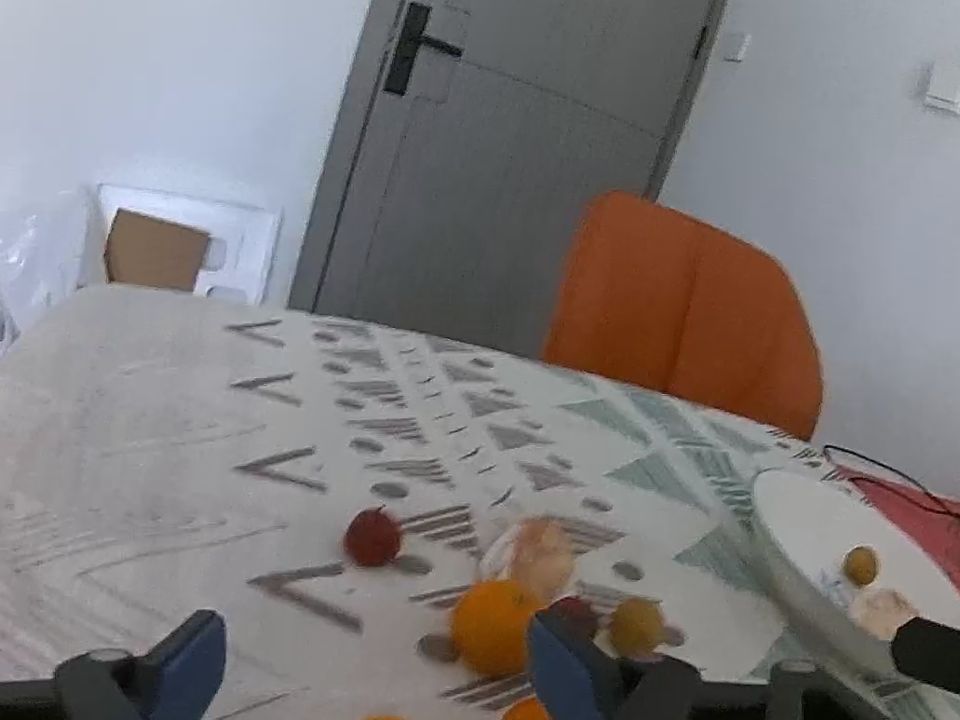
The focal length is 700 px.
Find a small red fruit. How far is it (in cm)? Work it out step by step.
Position in the image: (373, 538)
Opposite edges: (372, 509), (372, 568)
Size in pixels = 568 - 509 = 59 px
Real size ≈ 2.5 cm
Distance = focal length × real size / size in pixels = 700 × 2.5 / 59 = 29.7 cm
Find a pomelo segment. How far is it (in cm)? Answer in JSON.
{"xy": [538, 550], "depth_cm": 31.4}
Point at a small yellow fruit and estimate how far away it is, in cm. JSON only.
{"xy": [636, 627], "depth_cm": 28.3}
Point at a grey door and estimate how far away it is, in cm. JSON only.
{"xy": [536, 71], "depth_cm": 148.4}
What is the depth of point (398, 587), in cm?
28.5
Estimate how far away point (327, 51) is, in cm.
140.6
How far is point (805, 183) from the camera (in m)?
1.18
